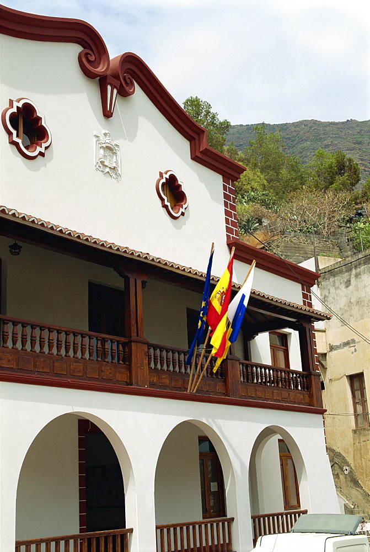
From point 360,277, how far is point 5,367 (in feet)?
51.1

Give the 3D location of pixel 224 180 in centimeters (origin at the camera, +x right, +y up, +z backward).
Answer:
(95, 228, -1591)

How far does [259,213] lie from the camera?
38.5 meters

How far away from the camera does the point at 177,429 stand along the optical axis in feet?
45.9

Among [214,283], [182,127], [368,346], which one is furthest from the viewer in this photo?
[368,346]

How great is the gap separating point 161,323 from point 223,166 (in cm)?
416

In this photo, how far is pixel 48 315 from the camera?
11.7 metres

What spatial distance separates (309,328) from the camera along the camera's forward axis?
14578mm

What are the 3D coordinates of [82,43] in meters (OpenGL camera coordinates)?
(-1.91, 4.35, -12.45)

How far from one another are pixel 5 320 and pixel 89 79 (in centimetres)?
560

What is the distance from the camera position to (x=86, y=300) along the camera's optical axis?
1241 centimetres

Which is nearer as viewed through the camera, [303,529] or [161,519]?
[303,529]

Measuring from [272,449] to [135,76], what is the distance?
9.49 meters

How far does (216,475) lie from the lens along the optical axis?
49.6 ft

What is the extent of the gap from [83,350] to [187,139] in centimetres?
665

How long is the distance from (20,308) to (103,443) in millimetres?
3777

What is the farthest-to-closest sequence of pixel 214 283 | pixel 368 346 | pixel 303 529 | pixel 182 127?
pixel 368 346
pixel 182 127
pixel 214 283
pixel 303 529

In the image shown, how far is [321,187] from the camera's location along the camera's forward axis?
44594mm

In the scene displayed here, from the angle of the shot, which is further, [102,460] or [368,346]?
[368,346]

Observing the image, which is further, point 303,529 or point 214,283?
point 214,283

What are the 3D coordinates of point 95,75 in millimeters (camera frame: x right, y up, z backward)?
(-1690, 3768, -12484)

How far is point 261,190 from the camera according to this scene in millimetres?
44531

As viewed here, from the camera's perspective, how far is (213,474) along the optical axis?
15.0 metres
